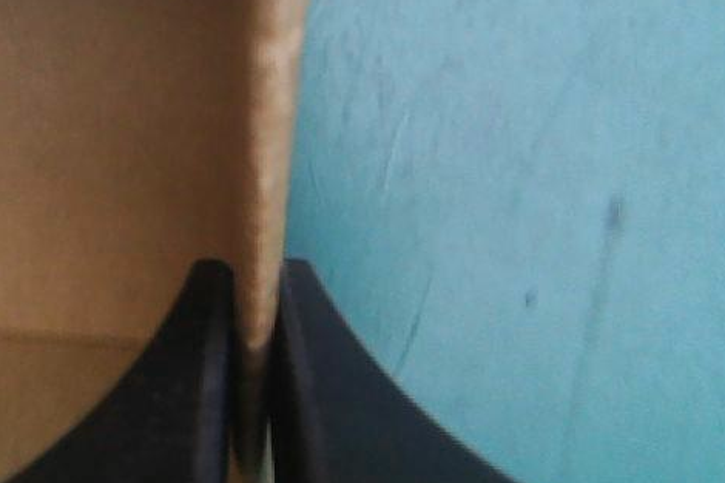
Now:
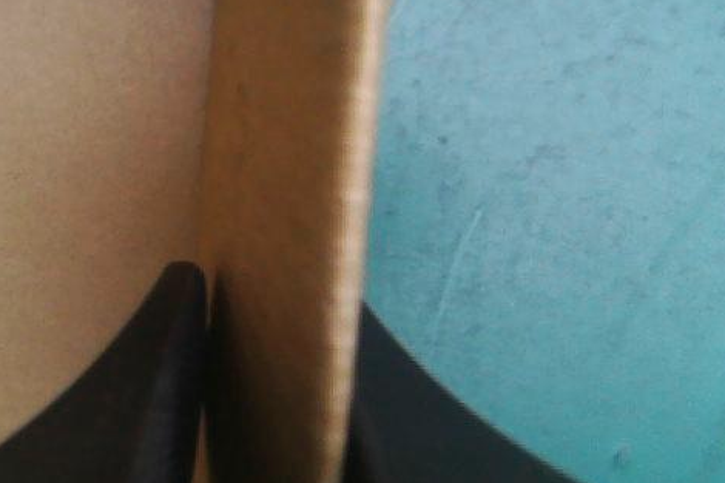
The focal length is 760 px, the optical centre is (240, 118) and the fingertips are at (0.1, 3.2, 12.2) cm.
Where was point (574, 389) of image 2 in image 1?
[488, 244]
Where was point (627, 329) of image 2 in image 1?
[521, 196]
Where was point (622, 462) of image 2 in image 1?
[531, 301]
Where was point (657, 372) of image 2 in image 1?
[547, 228]
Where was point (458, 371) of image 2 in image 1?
[402, 235]
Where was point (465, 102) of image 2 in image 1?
[391, 31]
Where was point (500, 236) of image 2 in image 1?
[423, 130]
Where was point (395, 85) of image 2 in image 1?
[344, 24]
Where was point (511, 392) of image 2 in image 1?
[442, 249]
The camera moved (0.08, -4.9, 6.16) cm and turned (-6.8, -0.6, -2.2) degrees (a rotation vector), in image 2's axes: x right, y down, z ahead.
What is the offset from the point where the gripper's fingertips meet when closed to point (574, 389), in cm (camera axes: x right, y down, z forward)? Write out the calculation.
In image 1: (488, 244)
Lens distortion: small
Corrected for the turn = (488, 244) rotated by (6.8, 0.6, 2.2) degrees = (490, 162)
Shift in y = 162 − 389 = -227 px
Pixels from centre = 162 − 118 = 44 px
Depth = (focal length × move down − pixels from centre × move ahead) / shift = (760 × (-4.9) − 44 × 6.16) / (-227) = (-3724 − 271.04) / (-227) = -3995.04 / (-227) = 17.6 cm
Right of the camera ≈ 7.6 cm
Down from the camera ≈ 6.2 cm
Offset = (right, down, depth) − fingertips = (7.6, 6.2, 17.6) − (0.1, 3.2, 12.2) = (7.5, 3.0, 5.4) cm
Between the fingers? no
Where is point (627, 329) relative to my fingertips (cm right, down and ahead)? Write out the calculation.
In image 1: (521, 196)
Lens distortion: small
Corrected for the turn = (521, 196) rotated by (6.8, 0.6, 2.2) degrees = (527, 117)
Shift in y = 117 − 329 = -212 px
Pixels from centre = 117 − 118 = -1 px
Depth = (focal length × move down − pixels from centre × move ahead) / shift = (760 × (-4.9) − (-1) × 6.16) / (-212) = (-3724 − (-6.16)) / (-212) = -3717.84 / (-212) = 17.5 cm
Right of the camera = (x − centre x) × depth / focal length = (627 − 240) × 17.5 / 760 = 8.9 cm
Down from the camera = (y − centre y) × depth / focal length = (329 − 118) × 17.5 / 760 = 4.9 cm
Offset = (right, down, depth) − fingertips = (8.9, 4.9, 17.5) − (0.1, 3.2, 12.2) = (8.8, 1.7, 5.3) cm
Between the fingers? no
